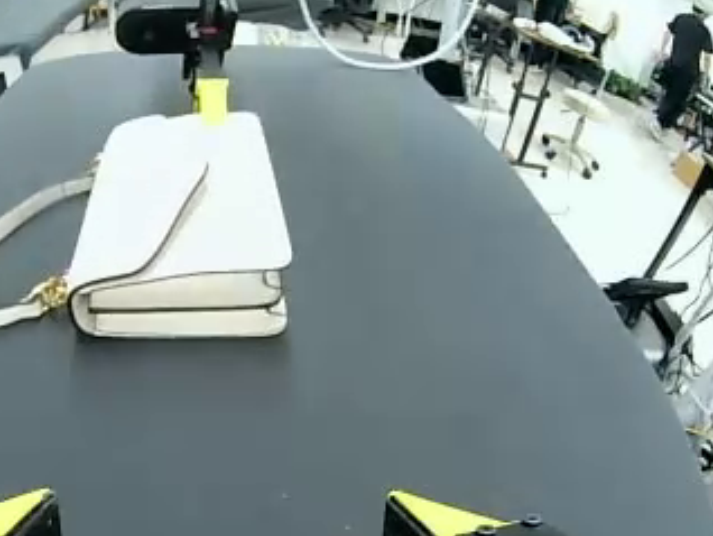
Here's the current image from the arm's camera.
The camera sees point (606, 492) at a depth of 26 centimeters.
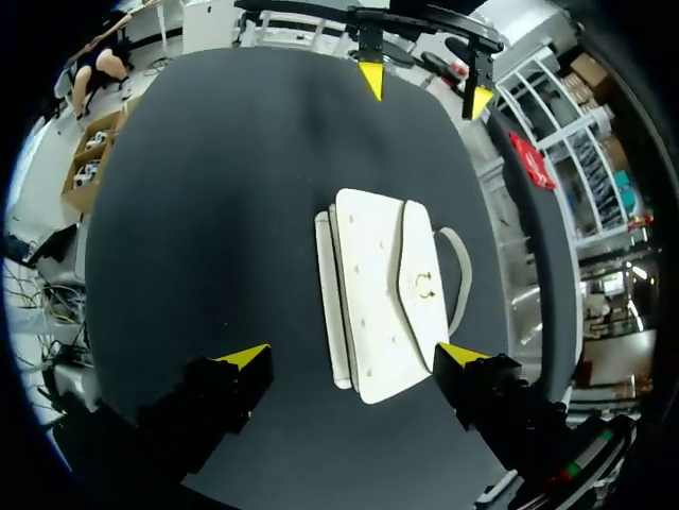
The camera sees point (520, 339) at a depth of 148 centimeters.
